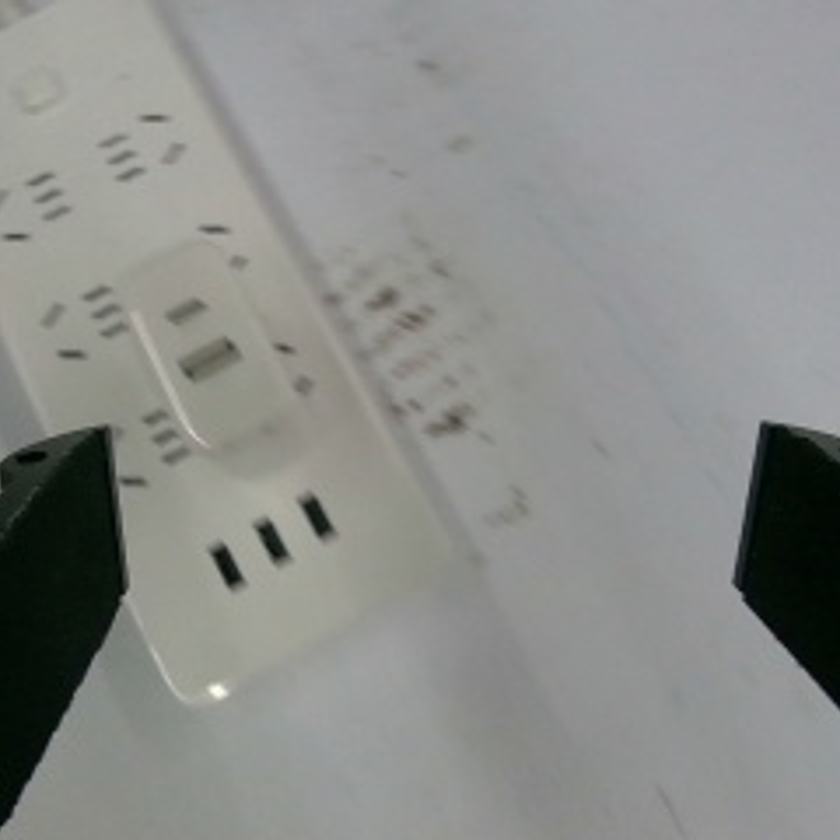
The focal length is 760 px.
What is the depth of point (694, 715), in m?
0.220
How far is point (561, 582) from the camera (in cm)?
22.9
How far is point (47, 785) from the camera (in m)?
0.227
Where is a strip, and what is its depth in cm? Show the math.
Pixel: (43, 159)
Endpoints: (35, 407), (292, 263)
Size in the image = sqrt((292 - 35)^2 + (407 - 263)^2) = 295 px
True size ≈ 8.5 cm
Depth = focal length * true size / size in the image = 760 * 8.5 / 295 = 21.9 cm
